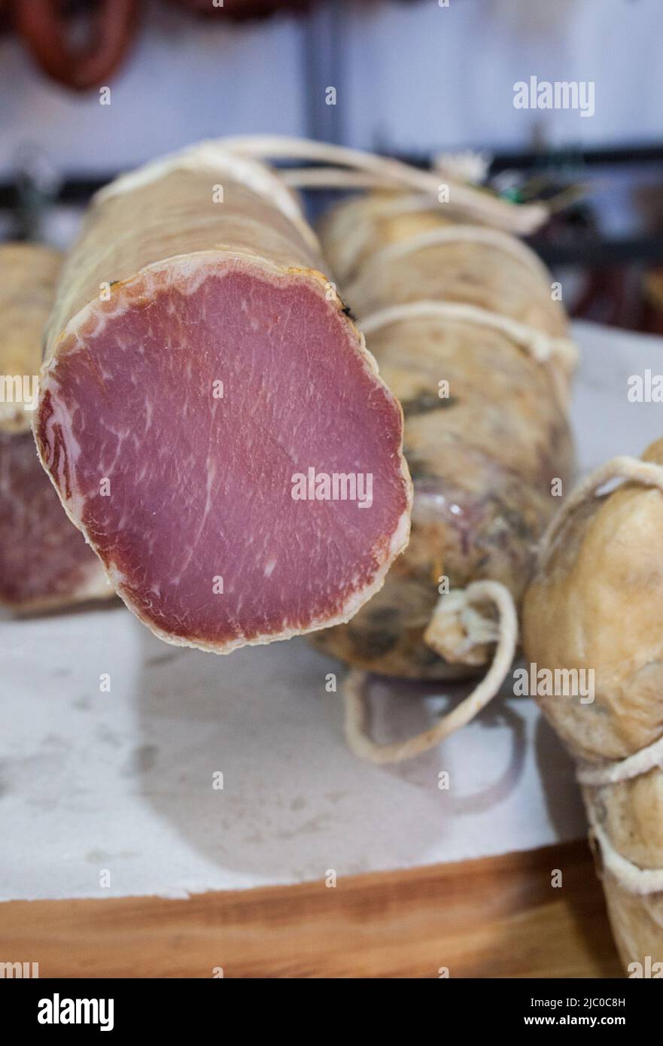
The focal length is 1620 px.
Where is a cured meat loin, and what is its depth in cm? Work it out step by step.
Location: (220, 410)
Edges: (153, 163), (278, 636)
Span in pixels = √((278 − 153)² + (636 − 163)²) = 489 px
Actual span ≈ 9.5 cm
Distance = focal length × actual span ÷ span in pixels = 1620 × 9.5 ÷ 489 = 31.5 cm
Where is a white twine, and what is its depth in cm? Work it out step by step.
Location: (466, 706)
Edges: (361, 756), (513, 606)
Span in pixels = √((513 − 361)² + (756 − 606)²) = 214 px
Actual span ≈ 4.9 cm
Distance = focal length × actual span ÷ span in pixels = 1620 × 4.9 ÷ 214 = 37.1 cm
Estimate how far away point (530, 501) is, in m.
0.402
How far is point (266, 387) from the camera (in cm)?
30.9
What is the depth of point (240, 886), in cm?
36.2
